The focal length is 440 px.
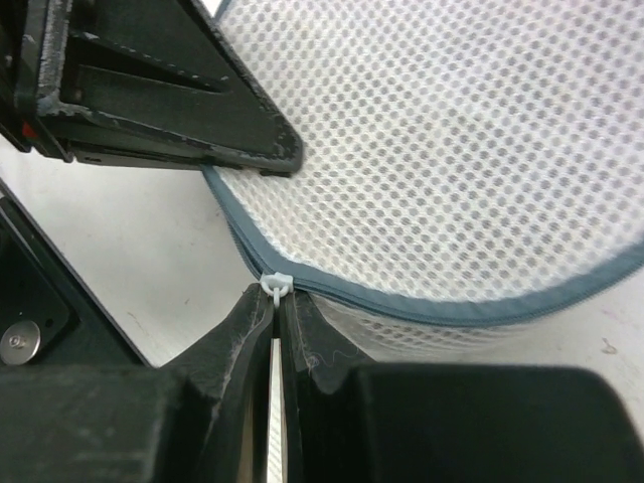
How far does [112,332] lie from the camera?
0.891 feet

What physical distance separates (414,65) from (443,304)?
0.082 m

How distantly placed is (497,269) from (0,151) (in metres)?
0.398

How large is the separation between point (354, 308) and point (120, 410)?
3.93 inches

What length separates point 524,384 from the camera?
0.034 metres

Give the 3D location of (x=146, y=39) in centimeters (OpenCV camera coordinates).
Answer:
(-5.5, -6.3, 13.1)

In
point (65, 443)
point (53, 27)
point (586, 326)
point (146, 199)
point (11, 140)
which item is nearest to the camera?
point (65, 443)

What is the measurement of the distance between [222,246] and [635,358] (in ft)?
0.772

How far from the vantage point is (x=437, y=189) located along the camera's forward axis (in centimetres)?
13.6

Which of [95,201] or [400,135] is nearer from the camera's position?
[400,135]

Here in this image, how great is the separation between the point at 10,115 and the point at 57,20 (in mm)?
34

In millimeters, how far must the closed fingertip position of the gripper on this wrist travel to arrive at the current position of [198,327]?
137

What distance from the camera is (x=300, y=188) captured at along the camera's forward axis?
14.6 cm

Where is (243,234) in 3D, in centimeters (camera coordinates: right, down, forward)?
(-2.6, -0.2, 14.4)

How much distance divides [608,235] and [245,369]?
0.103 m

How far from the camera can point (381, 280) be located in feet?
0.425

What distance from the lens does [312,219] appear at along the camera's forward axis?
14.0cm

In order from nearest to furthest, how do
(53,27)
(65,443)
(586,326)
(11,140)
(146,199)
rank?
1. (65,443)
2. (53,27)
3. (11,140)
4. (586,326)
5. (146,199)

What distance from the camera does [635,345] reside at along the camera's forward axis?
233mm

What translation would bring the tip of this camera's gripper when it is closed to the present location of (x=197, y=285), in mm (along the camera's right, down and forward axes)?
(-65, 10, 128)

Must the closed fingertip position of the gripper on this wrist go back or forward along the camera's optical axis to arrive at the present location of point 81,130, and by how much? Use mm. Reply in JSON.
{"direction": "back", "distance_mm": 24}

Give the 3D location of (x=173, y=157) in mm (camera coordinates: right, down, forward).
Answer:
(-53, -30, 151)

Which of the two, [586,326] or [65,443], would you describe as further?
[586,326]

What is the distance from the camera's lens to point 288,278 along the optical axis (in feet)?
0.423

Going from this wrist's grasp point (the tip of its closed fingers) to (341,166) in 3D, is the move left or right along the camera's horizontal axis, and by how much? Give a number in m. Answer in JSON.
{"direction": "right", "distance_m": 0.022}

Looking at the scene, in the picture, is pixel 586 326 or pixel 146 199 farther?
pixel 146 199

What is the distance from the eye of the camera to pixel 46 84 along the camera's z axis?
0.109 meters
